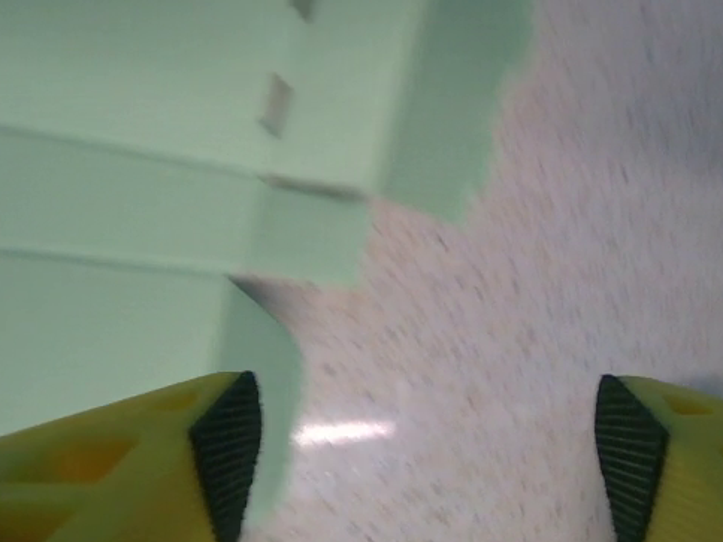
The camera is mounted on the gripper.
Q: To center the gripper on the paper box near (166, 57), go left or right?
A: left
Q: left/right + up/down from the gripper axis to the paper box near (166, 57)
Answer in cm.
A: left 9.4cm / up 2.2cm
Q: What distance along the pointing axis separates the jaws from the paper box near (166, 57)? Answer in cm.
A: 13.5cm
